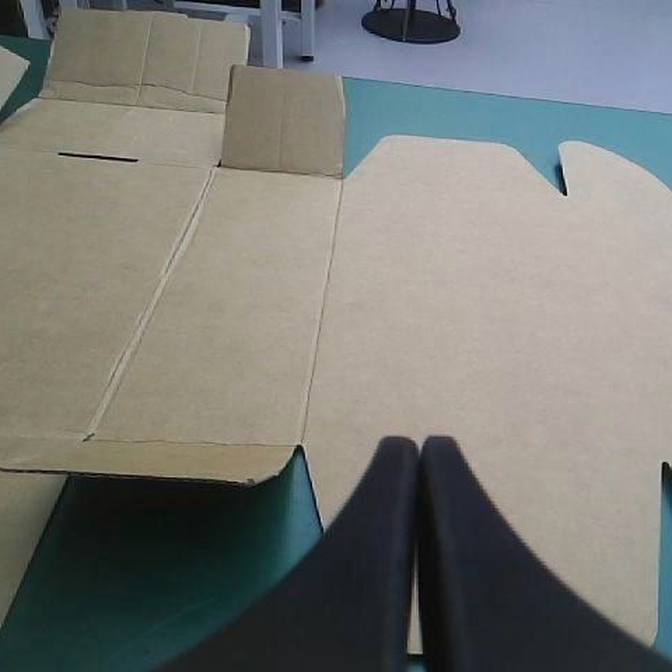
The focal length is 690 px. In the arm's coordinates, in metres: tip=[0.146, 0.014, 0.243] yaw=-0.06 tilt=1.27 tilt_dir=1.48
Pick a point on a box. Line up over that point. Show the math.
Box: at (525, 308)
Spot straight below the gripper: below the picture
Error right in the picture ≈ 0.083 m
Error up in the picture ≈ 0.252 m
Picture right, in the arm's axes = (cos(yaw), sin(yaw)) = (cos(-0.06), sin(-0.06)) = (0.998, -0.060)
Picture up, in the arm's axes = (-sin(yaw), cos(yaw)) = (0.060, 0.998)
Move = error right × picture right + error up × picture up = 0.083 × (0.998, -0.060) + 0.252 × (0.060, 0.998) = (0.098, 0.247) m
Target = tip + move = (0.146, 0.014) + (0.098, 0.247) = (0.244, 0.261) m
Length of the move = √(0.098² + 0.247²) = 0.266 m
Lined up already (within 0.02 m)? 0.266 ≥ 0.02, so no
